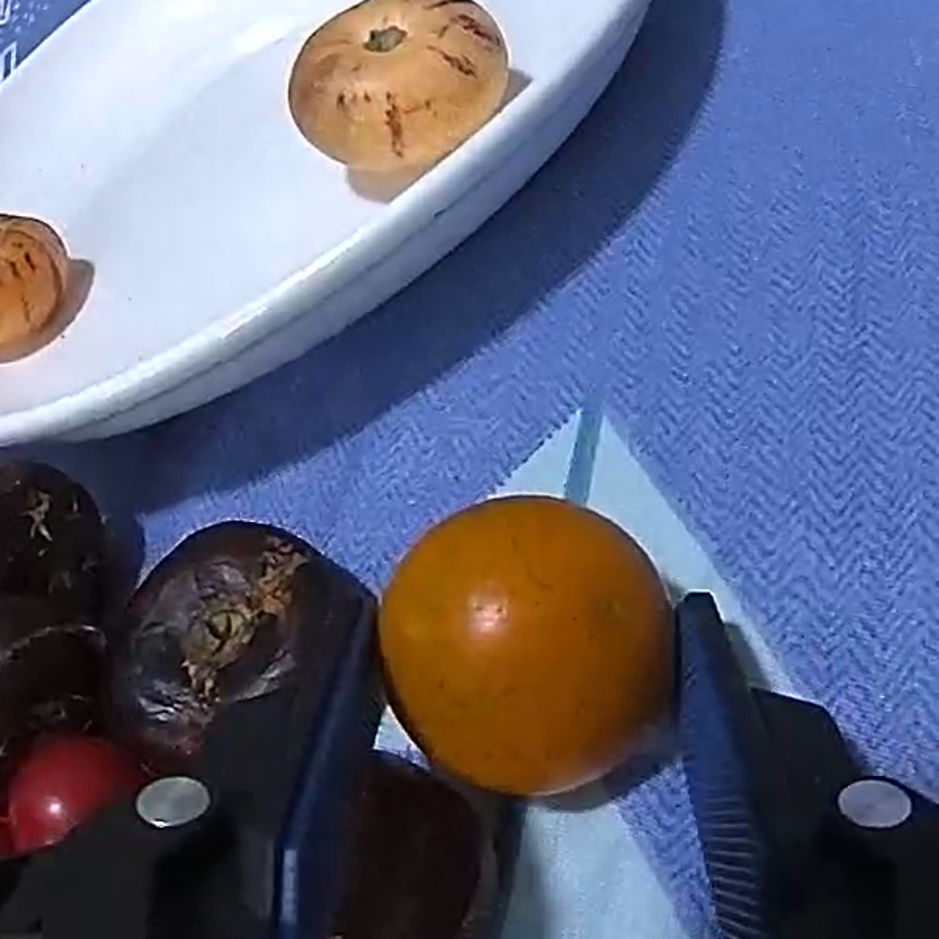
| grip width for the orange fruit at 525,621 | 35 mm |
